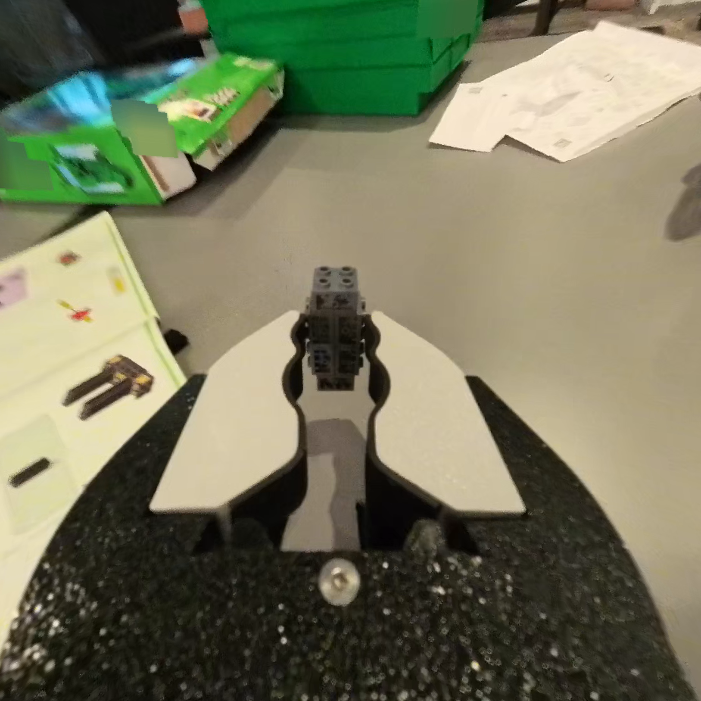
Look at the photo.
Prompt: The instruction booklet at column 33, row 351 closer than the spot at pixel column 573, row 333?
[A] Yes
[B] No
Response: [B]

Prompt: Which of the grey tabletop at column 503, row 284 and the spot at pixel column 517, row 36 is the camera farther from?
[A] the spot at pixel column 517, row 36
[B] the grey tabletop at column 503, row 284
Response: [A]

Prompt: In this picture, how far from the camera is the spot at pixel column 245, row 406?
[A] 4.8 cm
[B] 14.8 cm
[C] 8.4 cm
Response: [C]

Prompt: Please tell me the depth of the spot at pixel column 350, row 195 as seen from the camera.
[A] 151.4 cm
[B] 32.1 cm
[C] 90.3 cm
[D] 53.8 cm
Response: [B]

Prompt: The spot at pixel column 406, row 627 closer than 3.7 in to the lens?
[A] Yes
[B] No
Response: [A]

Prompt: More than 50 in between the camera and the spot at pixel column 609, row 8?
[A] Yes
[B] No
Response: [A]

